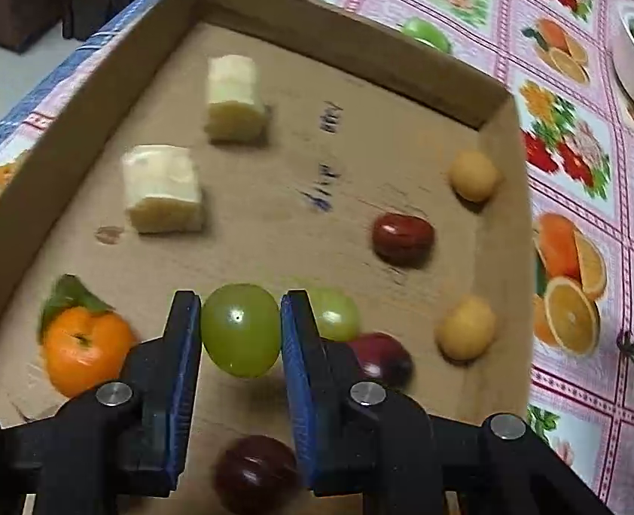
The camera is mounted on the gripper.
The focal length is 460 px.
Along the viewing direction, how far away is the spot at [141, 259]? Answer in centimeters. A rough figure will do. Close to 18 centimeters.
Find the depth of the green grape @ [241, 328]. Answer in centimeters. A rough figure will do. It's 12 centimeters away.
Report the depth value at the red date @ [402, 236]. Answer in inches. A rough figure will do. About 8 inches.
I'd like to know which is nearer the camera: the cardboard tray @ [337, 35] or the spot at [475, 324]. Closer: the spot at [475, 324]
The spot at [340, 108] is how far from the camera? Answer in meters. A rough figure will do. 0.25 meters from the camera.
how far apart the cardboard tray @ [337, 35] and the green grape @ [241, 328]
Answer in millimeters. approx 192 millimeters
